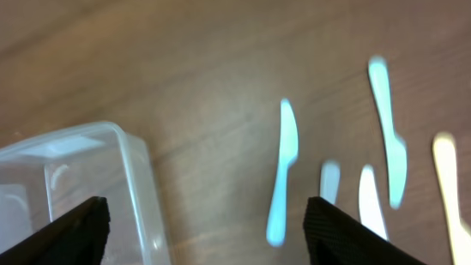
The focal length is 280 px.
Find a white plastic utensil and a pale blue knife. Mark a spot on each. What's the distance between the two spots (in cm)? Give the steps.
White plastic utensil: at (288, 146), depth ≈ 35.0 cm
Pale blue knife: at (395, 145), depth ≈ 32.6 cm
Offset in the image plane ≈ 12.0 cm
Depth offset = 35.0 - 32.6 = 2.4 cm
Total distance = sqrt(offset in the image plane^2 + depth offset^2) = sqrt(12.0^2 + 2.4^2) = 12.2 cm
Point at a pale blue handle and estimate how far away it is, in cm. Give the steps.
Location: (277, 211)
Edge pixels: (274, 246), (280, 164)
Size in the image = sqrt((280 - 274)^2 + (246 - 164)^2) = 82 px
Actual size ≈ 9.8 cm
Depth = focal length * actual size / size in the image = 280 * 9.8 / 82 = 33.5 cm
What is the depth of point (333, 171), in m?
0.34
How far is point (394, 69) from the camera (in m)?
0.34
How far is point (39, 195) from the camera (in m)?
0.40
